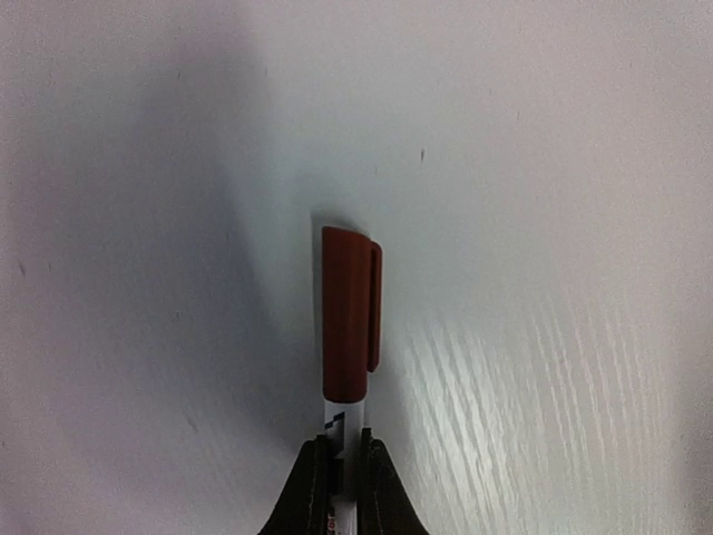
Q1. Please report the distance between the lens and the dark red cap at (348, 319). Report lengths in meters.
A1. Approximately 0.088 m.

Q2. How far is the scuffed white bench at (534, 223) located from the dark red cap at (348, 319) in meters?
A2. Approximately 0.058 m.

Q3. Say the depth of the scuffed white bench at (534, 223). Report lengths in meters.
A3. Roughly 0.097 m.

Q4. Compute the depth of pixel (80, 361) in camera coordinates. Report lengths in meters.
A4. It's 0.094 m away.

Q5. Pixel (537, 280) is how far from the camera in meters?
A5. 0.097 m, roughly.

Q6. I'm wondering how far pixel (418, 396) is from pixel (337, 223). Report lengths in meters.
A6. Somewhere around 0.051 m.

Q7. What's the distance to pixel (195, 511) from the camera position in meters?
A7. Around 0.095 m.

